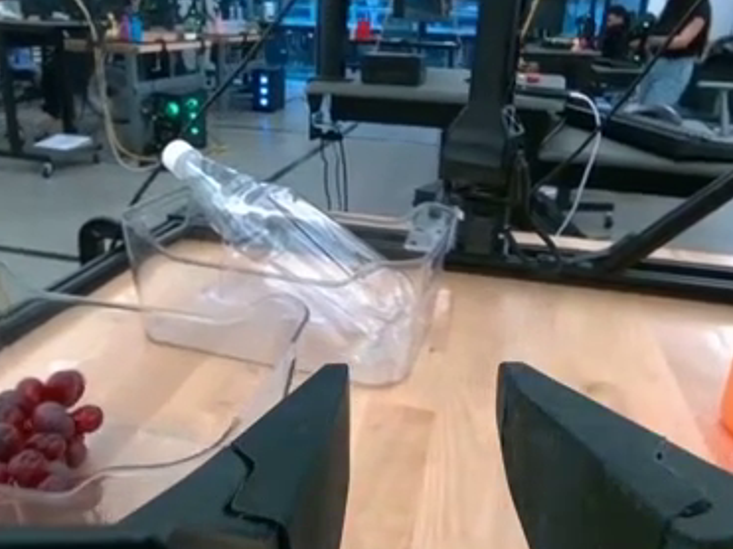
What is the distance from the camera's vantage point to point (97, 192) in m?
4.00

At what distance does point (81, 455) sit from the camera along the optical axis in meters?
0.39

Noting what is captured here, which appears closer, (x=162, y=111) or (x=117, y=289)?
(x=117, y=289)

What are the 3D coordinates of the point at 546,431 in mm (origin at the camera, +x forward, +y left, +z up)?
(84, -24, -21)

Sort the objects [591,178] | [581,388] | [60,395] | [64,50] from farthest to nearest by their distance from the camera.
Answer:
[64,50] > [591,178] > [581,388] > [60,395]

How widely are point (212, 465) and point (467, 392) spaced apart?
1.435ft

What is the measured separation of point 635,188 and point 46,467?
99.1cm

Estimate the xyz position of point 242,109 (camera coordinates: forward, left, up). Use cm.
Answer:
(600.9, 117.3, 155.1)

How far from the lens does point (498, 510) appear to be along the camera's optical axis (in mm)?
372

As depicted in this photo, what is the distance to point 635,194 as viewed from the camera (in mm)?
1100

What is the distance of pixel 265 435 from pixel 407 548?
29.6 centimetres

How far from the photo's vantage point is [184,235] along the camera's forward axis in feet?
2.51

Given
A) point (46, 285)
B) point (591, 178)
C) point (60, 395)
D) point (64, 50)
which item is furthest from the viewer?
point (64, 50)

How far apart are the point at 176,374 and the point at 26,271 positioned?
2.73 meters

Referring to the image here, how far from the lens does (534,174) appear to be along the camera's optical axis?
1.06 meters

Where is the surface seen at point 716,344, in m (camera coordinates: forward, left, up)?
(0.591, -0.323, -0.065)

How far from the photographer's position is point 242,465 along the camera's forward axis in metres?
0.07

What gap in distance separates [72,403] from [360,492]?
18.2 cm

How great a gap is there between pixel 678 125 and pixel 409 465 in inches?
39.21

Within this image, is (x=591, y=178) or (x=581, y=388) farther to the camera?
(x=591, y=178)

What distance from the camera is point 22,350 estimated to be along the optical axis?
514 millimetres

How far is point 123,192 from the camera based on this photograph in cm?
403.0

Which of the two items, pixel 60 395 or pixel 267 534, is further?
pixel 60 395
